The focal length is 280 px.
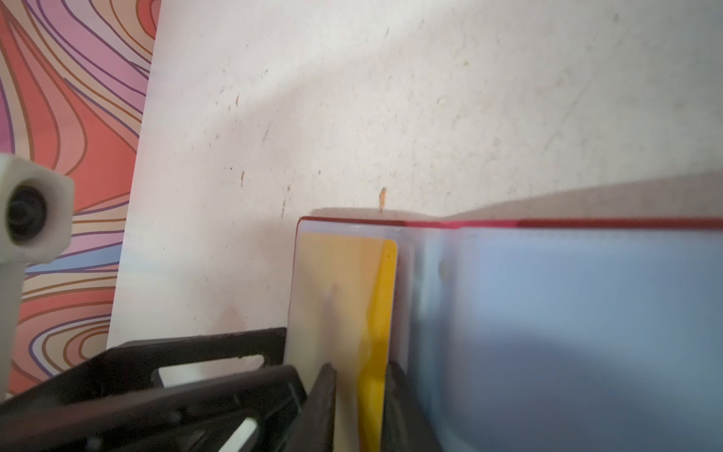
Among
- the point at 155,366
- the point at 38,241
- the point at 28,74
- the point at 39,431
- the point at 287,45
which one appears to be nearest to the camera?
the point at 39,431

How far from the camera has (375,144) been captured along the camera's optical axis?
12.2cm

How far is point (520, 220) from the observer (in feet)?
0.28

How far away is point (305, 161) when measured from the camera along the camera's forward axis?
0.499 feet

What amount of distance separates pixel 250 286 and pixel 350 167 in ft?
0.32

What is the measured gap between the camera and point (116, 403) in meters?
0.07

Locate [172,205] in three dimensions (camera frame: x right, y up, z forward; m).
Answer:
(-0.189, 0.020, 0.278)

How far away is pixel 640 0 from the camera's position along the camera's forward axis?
7.2 centimetres

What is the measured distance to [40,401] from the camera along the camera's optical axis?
0.292 ft

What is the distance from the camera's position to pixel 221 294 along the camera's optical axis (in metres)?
0.20

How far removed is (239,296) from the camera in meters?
0.18

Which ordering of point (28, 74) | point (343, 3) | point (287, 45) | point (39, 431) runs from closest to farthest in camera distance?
point (39, 431), point (343, 3), point (287, 45), point (28, 74)

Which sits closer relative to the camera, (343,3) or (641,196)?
(641,196)

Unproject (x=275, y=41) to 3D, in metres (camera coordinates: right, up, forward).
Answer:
(-0.059, 0.118, 0.188)

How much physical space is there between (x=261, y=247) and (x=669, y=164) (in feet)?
0.56

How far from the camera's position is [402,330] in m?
0.10

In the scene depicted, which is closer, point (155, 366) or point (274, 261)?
point (155, 366)

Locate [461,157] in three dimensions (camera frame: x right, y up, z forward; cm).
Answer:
(3.4, 2.2, 9.8)

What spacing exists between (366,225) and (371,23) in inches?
3.55

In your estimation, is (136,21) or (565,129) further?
(136,21)

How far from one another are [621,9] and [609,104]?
0.02m

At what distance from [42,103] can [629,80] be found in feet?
1.96

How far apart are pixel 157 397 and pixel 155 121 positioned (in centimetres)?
40.0
